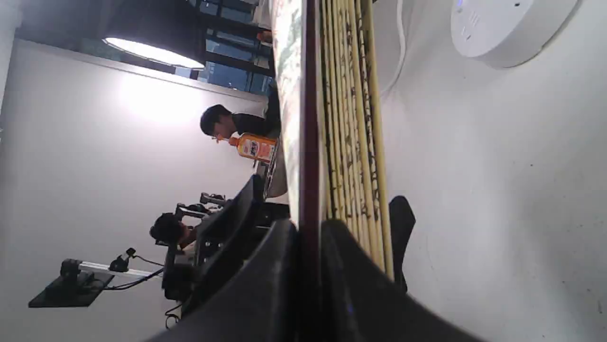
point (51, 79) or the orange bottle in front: the orange bottle
